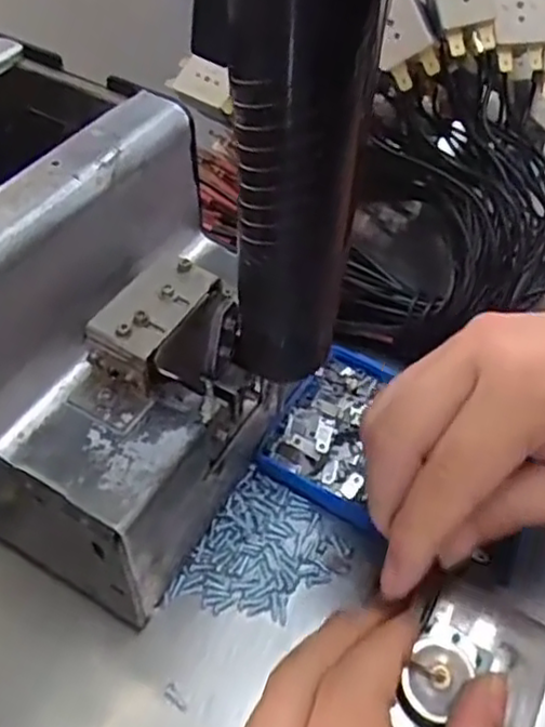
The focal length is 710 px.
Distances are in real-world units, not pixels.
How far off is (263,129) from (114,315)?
91 mm

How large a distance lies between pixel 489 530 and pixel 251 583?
102 millimetres

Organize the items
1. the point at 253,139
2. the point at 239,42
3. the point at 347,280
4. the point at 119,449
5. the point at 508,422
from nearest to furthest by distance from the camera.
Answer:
the point at 239,42 → the point at 253,139 → the point at 508,422 → the point at 119,449 → the point at 347,280

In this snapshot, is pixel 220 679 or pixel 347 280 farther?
pixel 347 280

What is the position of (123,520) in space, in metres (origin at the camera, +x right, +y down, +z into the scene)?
(-0.045, 0.046, 0.230)

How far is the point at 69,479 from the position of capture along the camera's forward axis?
0.237m

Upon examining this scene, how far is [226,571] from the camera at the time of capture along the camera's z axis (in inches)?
11.84

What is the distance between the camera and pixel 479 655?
24.9 cm

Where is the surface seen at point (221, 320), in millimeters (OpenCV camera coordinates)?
(-19, -16, 261)

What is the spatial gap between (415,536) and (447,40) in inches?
8.55

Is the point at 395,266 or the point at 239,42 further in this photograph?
the point at 395,266

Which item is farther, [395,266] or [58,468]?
[395,266]

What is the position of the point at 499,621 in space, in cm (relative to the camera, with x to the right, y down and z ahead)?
(8.0, 8.9, 26.6)

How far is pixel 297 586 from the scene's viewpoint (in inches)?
11.77

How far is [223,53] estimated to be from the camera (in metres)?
0.165

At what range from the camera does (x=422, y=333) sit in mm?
350

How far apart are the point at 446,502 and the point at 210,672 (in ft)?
0.393

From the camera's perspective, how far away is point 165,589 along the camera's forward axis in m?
0.296

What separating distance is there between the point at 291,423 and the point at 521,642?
125 millimetres

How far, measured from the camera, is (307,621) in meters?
0.292

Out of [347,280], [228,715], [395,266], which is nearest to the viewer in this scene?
[228,715]

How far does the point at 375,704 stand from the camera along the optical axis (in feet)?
0.704
